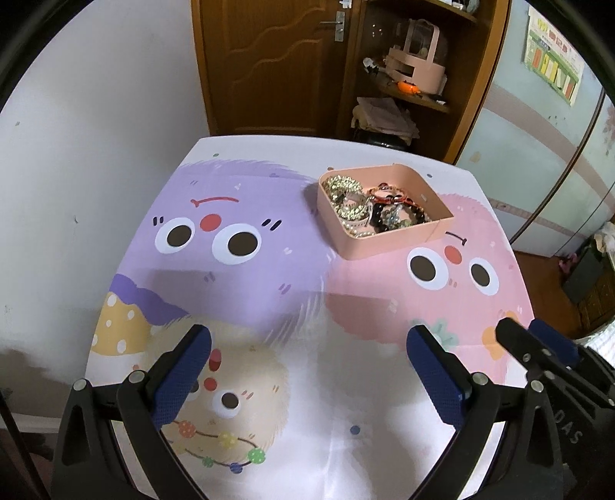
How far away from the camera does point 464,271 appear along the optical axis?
0.30 meters

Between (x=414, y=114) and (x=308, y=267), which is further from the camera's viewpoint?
(x=414, y=114)

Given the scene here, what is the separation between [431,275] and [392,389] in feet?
0.53

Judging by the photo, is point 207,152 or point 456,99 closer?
point 207,152

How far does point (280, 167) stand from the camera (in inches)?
15.55

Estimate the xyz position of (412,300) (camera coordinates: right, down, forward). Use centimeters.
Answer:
(13.1, 4.9, 27.0)

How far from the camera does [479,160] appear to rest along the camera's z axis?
0.73 m

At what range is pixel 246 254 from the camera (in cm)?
29.4

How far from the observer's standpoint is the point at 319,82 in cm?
108.0

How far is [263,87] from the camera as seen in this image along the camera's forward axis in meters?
1.11

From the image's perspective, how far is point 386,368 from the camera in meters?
0.22

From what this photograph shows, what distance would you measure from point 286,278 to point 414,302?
16.1 centimetres

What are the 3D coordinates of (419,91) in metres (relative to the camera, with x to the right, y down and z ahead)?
(0.411, -0.612, 0.620)

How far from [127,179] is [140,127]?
232 mm

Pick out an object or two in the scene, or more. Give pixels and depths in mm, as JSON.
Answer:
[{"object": "pink tray", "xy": [388, 242], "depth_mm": 287}, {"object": "desk", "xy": [238, 304], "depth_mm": 257}]

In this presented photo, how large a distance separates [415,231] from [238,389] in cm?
28.0

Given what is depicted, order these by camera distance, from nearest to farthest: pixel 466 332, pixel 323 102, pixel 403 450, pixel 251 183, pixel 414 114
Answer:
1. pixel 403 450
2. pixel 466 332
3. pixel 251 183
4. pixel 414 114
5. pixel 323 102

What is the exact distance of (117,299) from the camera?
24.4cm
